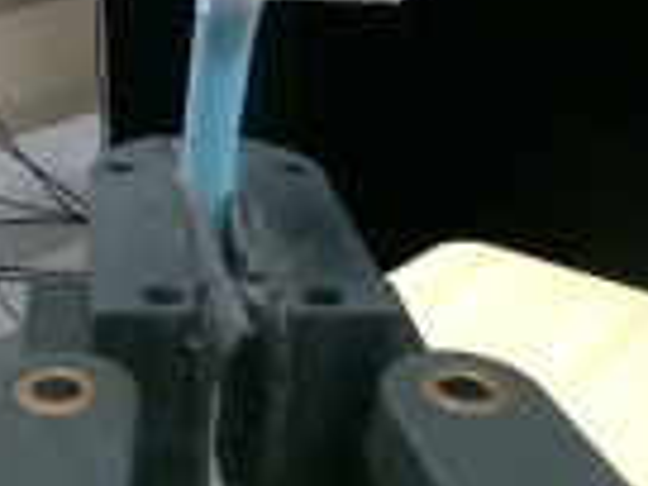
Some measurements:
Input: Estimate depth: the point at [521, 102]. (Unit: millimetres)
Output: 1248 millimetres
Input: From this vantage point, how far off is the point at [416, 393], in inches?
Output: 3.0 inches
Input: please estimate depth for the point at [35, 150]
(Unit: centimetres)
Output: 189.6 centimetres
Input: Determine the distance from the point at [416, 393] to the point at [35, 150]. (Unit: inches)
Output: 75.2 inches
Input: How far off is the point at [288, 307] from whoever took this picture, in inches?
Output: 3.1 inches
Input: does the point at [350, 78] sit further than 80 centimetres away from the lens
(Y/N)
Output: Y
